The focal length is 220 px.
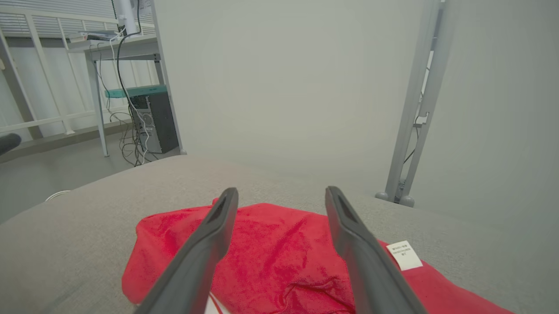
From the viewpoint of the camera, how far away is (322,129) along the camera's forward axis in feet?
2.325

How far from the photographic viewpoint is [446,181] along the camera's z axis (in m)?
0.587

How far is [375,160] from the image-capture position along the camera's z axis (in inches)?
25.89

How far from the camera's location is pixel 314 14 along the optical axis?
25.03 inches

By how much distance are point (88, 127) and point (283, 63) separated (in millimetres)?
1769

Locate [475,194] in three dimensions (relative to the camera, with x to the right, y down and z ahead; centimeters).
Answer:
(52.3, 9.9, 55.8)

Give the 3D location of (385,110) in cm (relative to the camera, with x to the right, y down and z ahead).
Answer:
(29.4, -12.8, 61.3)

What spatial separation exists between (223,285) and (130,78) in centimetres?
222.6

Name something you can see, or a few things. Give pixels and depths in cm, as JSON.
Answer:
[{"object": "garment", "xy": [279, 250], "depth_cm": 23.6}, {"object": "computer tower", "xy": [153, 122], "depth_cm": 133.6}]

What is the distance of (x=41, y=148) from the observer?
4.520 ft

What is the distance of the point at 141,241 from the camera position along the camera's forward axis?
0.245 m

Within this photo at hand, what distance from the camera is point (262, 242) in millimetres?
240

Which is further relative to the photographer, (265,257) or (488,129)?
(488,129)

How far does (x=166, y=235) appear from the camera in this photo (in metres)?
0.265

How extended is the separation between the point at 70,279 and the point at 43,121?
70.81 inches

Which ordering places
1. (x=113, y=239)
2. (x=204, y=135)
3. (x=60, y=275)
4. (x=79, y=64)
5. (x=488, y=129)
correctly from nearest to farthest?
(x=60, y=275), (x=113, y=239), (x=488, y=129), (x=204, y=135), (x=79, y=64)

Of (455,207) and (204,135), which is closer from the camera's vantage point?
(455,207)

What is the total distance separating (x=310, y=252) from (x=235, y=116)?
72.0 centimetres
